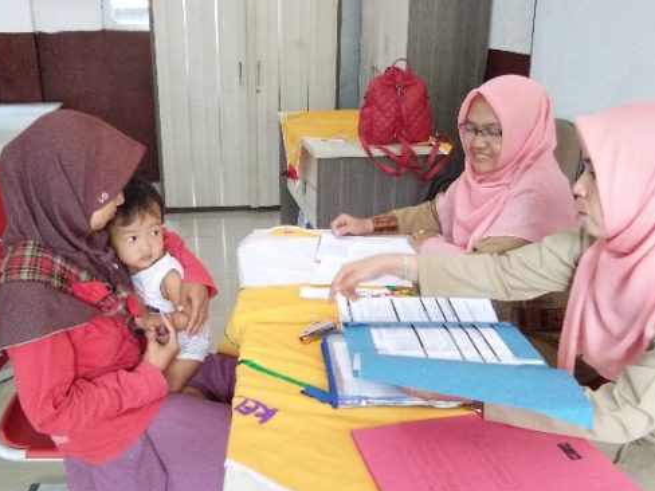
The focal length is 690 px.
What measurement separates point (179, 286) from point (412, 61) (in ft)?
6.85

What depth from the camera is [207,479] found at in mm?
1349

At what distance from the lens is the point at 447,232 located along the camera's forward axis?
214 centimetres

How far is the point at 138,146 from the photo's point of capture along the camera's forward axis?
140cm

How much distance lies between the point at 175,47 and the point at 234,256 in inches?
58.5

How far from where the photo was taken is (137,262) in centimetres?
155

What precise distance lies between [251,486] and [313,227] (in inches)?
91.2

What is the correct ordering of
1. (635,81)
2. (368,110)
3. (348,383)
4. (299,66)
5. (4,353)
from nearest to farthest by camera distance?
(348,383), (4,353), (635,81), (368,110), (299,66)

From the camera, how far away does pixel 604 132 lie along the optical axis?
1184 millimetres

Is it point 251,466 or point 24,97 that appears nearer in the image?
point 251,466

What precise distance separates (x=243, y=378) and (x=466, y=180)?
1.12m

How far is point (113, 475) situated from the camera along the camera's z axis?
134cm

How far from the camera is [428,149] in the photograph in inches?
117

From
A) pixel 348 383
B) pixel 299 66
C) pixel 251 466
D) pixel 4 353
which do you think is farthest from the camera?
pixel 299 66

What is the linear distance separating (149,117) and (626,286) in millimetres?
4441

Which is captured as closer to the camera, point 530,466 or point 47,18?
point 530,466

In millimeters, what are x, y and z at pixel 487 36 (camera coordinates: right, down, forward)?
(748, -972, 3266)

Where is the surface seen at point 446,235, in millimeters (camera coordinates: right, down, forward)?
(365, -30, 2132)

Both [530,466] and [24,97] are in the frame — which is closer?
[530,466]

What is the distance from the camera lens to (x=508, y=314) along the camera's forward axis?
5.77ft

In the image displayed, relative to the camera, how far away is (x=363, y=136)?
295 centimetres

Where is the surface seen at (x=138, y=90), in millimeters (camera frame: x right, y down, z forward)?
(-1362, -1118, 5040)

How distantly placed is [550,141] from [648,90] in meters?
0.40
